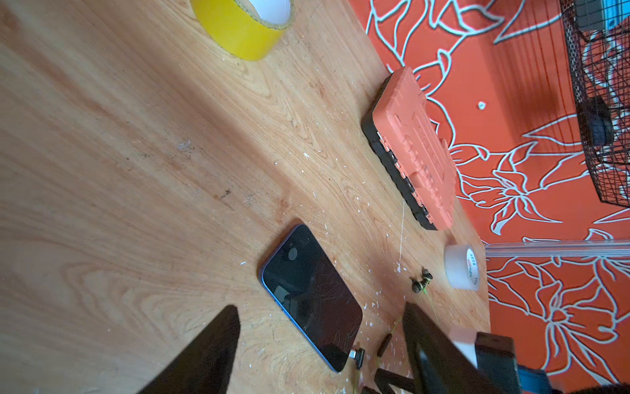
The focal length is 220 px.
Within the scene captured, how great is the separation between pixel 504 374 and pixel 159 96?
339 mm

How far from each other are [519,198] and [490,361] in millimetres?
677

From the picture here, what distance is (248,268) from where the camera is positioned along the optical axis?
19.2 centimetres

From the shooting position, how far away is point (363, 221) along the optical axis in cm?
32.1

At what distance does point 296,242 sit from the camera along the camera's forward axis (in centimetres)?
22.8

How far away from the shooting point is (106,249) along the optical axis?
0.442ft

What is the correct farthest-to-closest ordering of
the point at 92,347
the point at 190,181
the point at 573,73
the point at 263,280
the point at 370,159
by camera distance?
the point at 573,73 > the point at 370,159 > the point at 263,280 > the point at 190,181 > the point at 92,347

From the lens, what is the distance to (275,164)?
9.23 inches

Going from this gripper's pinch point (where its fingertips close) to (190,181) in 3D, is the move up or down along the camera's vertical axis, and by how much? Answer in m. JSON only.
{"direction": "up", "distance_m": 0.057}

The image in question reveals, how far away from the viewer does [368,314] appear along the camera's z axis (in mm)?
286

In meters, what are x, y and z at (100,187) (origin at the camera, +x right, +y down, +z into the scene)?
(-0.138, -0.002, 0.139)

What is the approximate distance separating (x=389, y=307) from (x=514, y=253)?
2.508ft

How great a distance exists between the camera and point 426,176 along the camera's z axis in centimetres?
37.8

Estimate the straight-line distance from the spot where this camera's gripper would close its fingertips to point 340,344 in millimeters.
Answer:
184

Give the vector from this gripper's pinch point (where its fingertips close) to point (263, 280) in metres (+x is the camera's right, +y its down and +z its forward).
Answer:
(-0.049, 0.024, 0.101)

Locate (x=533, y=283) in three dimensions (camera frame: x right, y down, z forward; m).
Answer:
(0.706, 0.287, 0.724)

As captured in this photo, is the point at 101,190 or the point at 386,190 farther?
the point at 386,190

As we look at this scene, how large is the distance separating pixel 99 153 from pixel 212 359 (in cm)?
14.5

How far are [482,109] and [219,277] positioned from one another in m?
0.643

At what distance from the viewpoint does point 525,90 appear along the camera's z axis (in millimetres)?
479

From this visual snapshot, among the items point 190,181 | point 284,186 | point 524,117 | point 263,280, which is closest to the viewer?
point 190,181

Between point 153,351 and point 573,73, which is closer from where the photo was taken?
point 153,351

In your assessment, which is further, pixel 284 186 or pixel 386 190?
pixel 386 190

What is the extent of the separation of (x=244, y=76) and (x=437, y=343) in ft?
0.831

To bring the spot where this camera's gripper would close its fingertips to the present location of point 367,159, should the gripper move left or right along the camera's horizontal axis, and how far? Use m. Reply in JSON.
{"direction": "right", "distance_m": 0.081}

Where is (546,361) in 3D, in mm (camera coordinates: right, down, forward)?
(631, 446, 611)

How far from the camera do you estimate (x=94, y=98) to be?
145mm
